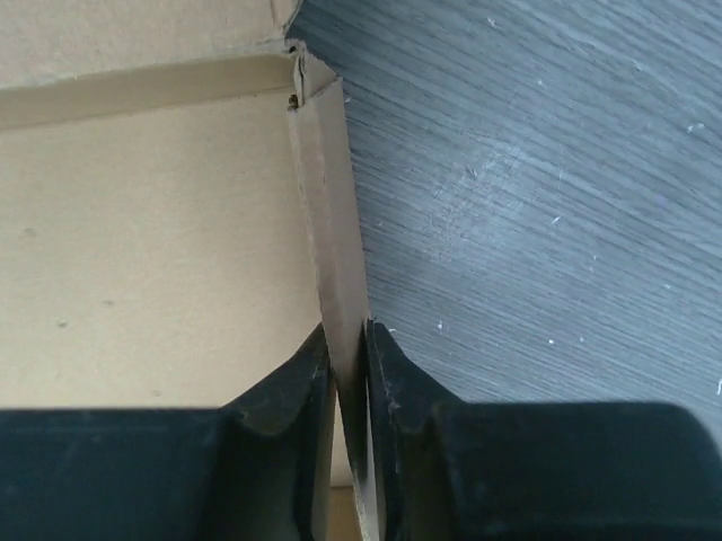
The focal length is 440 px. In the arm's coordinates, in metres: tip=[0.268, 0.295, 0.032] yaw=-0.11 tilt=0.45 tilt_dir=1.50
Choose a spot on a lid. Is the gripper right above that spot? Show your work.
Lid: pixel (53, 40)
Spot straight below the gripper: (348, 328)
Offset right in the image ≈ -0.052 m
Offset up in the image ≈ 0.084 m
Image right, in the arm's axes = (cos(yaw), sin(yaw)) = (cos(-0.11), sin(-0.11)) = (0.994, -0.110)
Image up, in the arm's axes = (-sin(yaw), cos(yaw)) = (0.110, 0.994)
Move = offset right · image right + offset up · image up = -0.052 · (0.994, -0.110) + 0.084 · (0.110, 0.994) = (-0.042, 0.089) m
Goal = tip + move = (0.268, 0.295) + (-0.042, 0.089) = (0.226, 0.384) m
Length of the move = √((-0.042)² + 0.089²) = 0.098 m
Lined up (within 0.02 m)? 0.098 ≥ 0.02, so no
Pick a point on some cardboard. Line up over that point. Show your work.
Cardboard: pixel (182, 237)
Spot straight below the gripper: (348, 328)
Offset right in the image ≈ -0.058 m
Offset up in the image ≈ 0.027 m
Image right, in the arm's axes = (cos(yaw), sin(yaw)) = (cos(-0.11), sin(-0.11)) = (0.994, -0.110)
Image up, in the arm's axes = (-sin(yaw), cos(yaw)) = (0.110, 0.994)
Move = offset right · image right + offset up · image up = -0.058 · (0.994, -0.110) + 0.027 · (0.110, 0.994) = (-0.055, 0.033) m
Goal = tip + move = (0.268, 0.295) + (-0.055, 0.033) = (0.213, 0.328) m
Length of the move = √((-0.055)² + 0.033²) = 0.064 m
Lined up before the move (within 0.02 m)? 0.064 ≥ 0.02, so no
